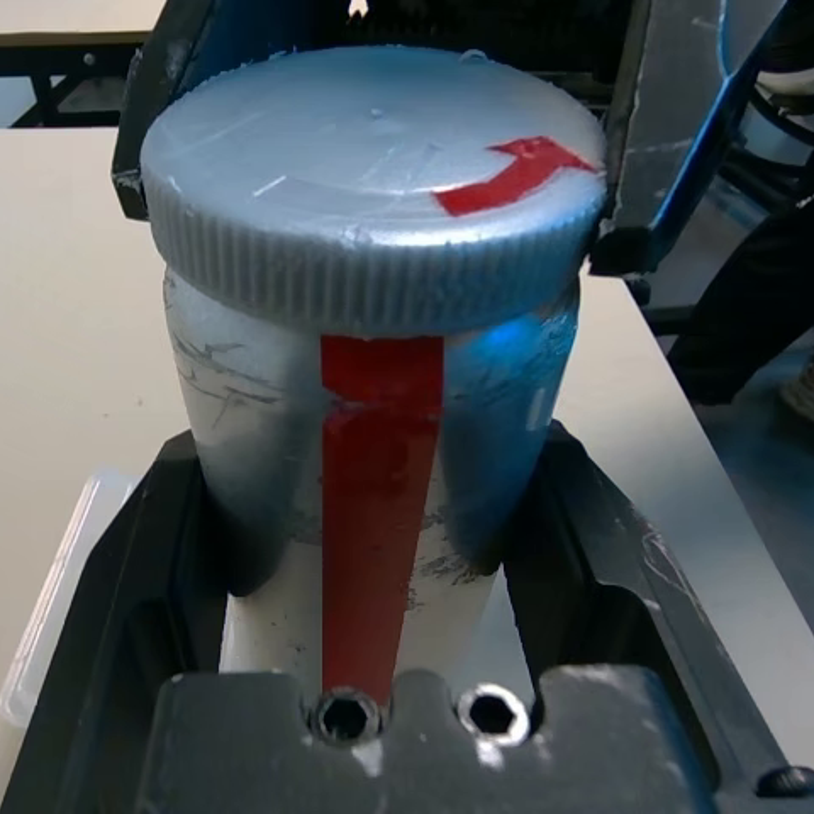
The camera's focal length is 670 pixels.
Question: What does the bottle at (x=387, y=507) measure across?
A: 4.8 cm B: 3.4 cm
Answer: A

Question: Tell me how long the bottle at (x=387, y=507) is, end to end.
A: 7.4 cm B: 3.5 cm
Answer: A

